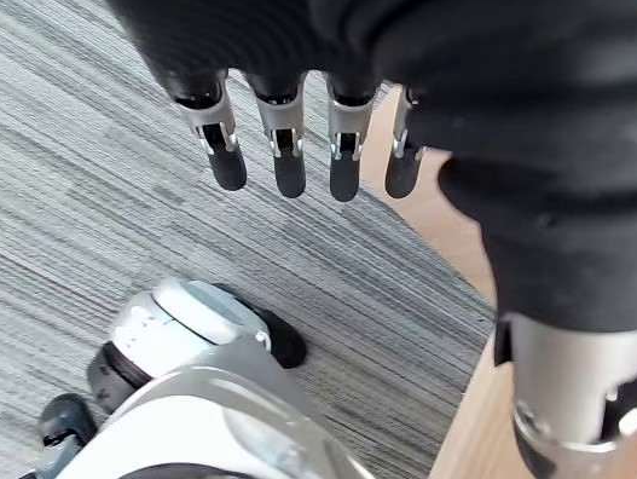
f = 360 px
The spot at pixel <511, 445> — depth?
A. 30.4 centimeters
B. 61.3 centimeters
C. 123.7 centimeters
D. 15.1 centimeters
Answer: B
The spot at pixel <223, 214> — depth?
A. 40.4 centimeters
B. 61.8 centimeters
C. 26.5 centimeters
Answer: B
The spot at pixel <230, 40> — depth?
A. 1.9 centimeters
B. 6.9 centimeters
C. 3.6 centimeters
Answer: B
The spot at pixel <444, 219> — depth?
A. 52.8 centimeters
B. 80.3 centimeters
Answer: A
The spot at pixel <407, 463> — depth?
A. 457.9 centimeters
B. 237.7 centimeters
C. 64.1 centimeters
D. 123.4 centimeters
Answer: C
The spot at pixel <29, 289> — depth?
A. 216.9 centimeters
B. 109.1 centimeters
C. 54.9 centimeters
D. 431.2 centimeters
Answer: C
